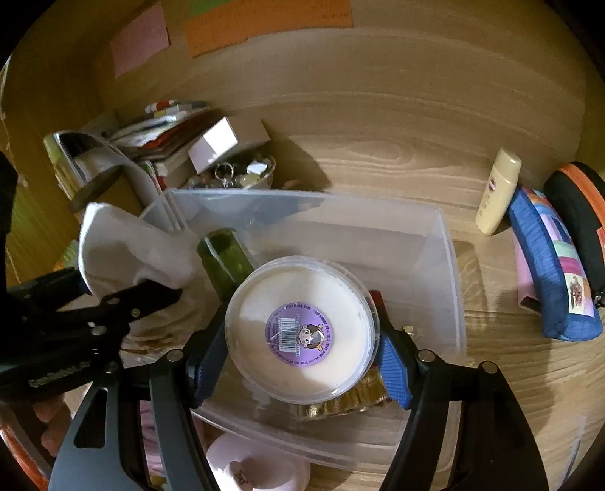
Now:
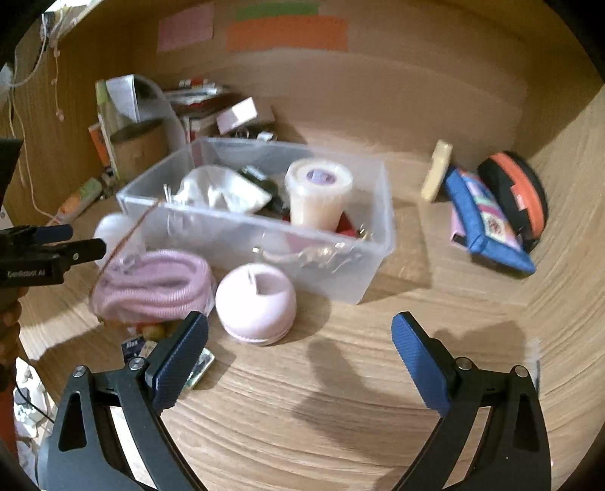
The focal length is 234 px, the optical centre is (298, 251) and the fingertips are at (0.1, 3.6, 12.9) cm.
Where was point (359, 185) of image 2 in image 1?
[402, 238]
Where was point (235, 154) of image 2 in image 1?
[219, 202]
